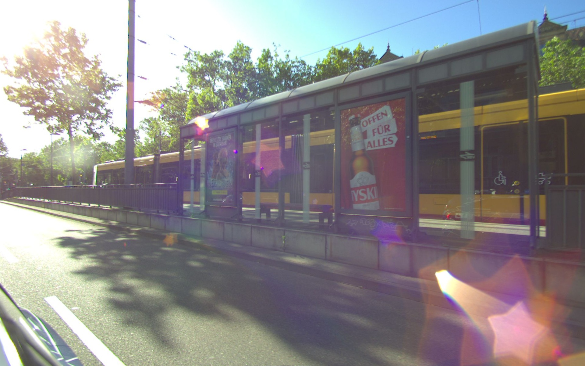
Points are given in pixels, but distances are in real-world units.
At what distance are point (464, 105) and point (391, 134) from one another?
1.03 m

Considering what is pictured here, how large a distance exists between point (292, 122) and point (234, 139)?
2.02 metres

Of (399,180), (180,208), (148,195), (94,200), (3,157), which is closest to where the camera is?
(399,180)

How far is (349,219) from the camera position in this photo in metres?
6.42

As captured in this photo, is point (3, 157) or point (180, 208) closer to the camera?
point (180, 208)

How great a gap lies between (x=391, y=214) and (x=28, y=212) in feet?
69.9

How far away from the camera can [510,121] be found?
270 inches

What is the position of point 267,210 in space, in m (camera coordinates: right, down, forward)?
(-0.59, 0.80, 8.79)

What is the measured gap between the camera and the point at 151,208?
401 inches

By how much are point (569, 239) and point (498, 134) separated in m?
4.33

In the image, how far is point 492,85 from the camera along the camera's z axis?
5407 mm

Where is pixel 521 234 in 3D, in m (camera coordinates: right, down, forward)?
(3.25, 0.70, 4.22)

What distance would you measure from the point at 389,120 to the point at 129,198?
10270 millimetres

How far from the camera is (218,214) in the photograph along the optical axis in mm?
7872

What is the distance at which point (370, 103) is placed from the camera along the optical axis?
16.3ft

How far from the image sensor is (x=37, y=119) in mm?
18664

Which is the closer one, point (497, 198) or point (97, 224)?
point (497, 198)

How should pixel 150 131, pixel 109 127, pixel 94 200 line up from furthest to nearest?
pixel 150 131
pixel 109 127
pixel 94 200

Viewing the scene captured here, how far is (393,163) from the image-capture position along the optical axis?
4724 millimetres

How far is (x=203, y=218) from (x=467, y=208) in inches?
236

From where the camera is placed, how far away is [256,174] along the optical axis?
269 inches

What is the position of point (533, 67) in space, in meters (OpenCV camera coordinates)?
(2.96, -1.34, 3.67)

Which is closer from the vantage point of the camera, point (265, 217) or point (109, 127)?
point (265, 217)
